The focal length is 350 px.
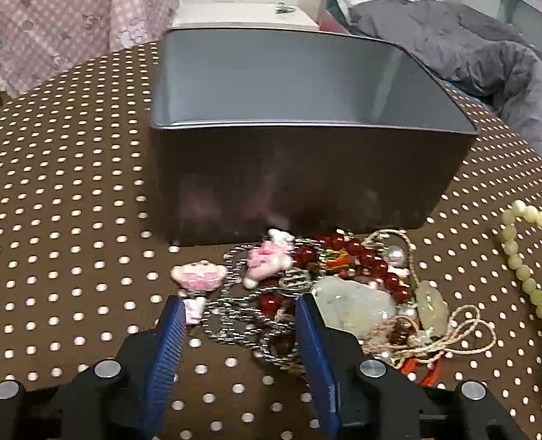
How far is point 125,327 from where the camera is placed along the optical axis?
12.8 cm

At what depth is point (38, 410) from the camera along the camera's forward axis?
0.057 metres

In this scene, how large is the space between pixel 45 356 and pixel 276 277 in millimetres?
105

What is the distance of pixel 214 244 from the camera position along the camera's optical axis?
161 millimetres

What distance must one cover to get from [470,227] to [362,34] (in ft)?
3.984

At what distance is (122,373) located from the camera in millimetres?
71

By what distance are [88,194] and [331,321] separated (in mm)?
139

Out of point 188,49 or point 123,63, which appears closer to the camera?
point 188,49

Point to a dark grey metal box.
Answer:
(306,118)

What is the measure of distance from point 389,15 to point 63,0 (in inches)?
43.58

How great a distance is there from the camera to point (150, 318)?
133mm

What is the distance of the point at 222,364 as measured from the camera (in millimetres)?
126

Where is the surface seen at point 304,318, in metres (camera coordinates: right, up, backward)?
(0.011, -0.032, -0.109)

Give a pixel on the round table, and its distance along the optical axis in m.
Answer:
(14,264), 0.137 m

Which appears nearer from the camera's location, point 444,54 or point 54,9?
point 54,9

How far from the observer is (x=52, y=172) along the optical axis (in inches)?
6.88

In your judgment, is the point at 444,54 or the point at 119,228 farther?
the point at 444,54

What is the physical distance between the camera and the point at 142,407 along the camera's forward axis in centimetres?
6.5

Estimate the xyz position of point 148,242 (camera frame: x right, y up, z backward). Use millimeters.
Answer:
(-57, -11, -156)
